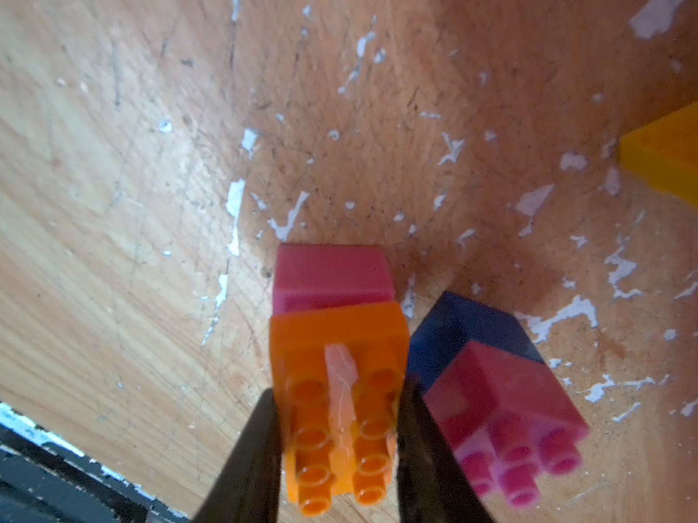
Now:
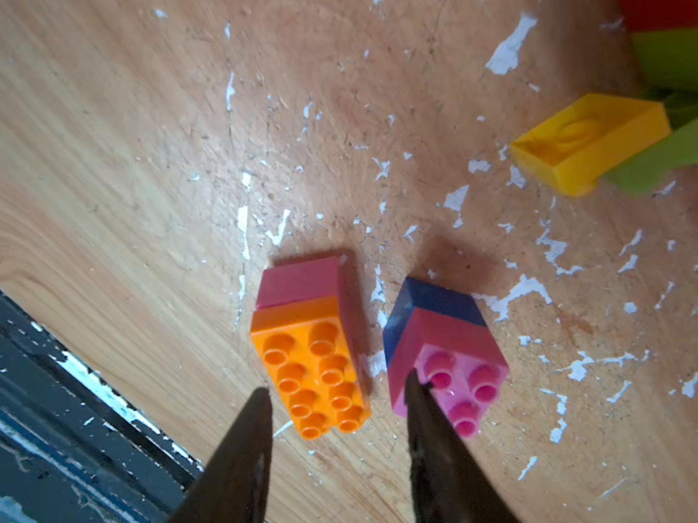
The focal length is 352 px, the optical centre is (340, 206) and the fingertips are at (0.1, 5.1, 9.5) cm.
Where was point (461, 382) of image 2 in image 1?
[532, 450]
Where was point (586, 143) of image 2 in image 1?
out of view
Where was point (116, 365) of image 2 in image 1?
[17, 381]
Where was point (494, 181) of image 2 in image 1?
[584, 184]
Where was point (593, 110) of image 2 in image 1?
out of view
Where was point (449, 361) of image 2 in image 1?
[522, 424]
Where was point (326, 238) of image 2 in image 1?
[353, 235]
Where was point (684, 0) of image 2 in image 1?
out of view
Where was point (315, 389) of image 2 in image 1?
[339, 440]
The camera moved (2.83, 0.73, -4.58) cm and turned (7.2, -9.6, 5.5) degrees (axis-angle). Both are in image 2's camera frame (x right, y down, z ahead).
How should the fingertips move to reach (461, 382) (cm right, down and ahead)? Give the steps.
Match in image 1: (532, 450)
Lens distortion: small
Corrected for the turn = (532, 450) rotated by (-7.2, 9.6, -5.5) degrees = (678, 534)
Disparity in x = 678 - 461 = 217 px
Pixels from centre = 678 - 340 = 338 px
Depth = (focal length · move right - pixels from centre · move ahead) / disparity = (352 · 2.83 - 338 · (-4.58)) / 217 = (996.16 - (-1548.04)) / 217 = 2544.2 / 217 = 11.7 cm
Right of the camera ≈ 4.1 cm
Down from the camera ≈ 5.5 cm
From the fingertips = (right, down, depth) - fingertips = (4.1, 5.5, 11.7) - (0.1, 5.1, 9.5) = (4.0, 0.4, 2.2) cm
Is that point where the fingertips would close? no
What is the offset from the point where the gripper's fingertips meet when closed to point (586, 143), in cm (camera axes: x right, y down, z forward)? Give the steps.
Match in image 1: out of view, so can't triangulate
Depth ≈ 10.1 cm
Right of the camera = (x - centre x) · depth / focal length = (586 - 340) · 10.1 / 352 = 7.1 cm
Down from the camera = (y - centre y) · depth / focal length = (143 - 206) · 10.1 / 352 = -1.8 cm
From the fingertips = (right, down, depth) - fingertips = (7.1, -1.8, 10.1) - (0.1, 5.1, 9.5) = (7.0, -6.9, 0.6) cm
Is that point where the fingertips would close? no
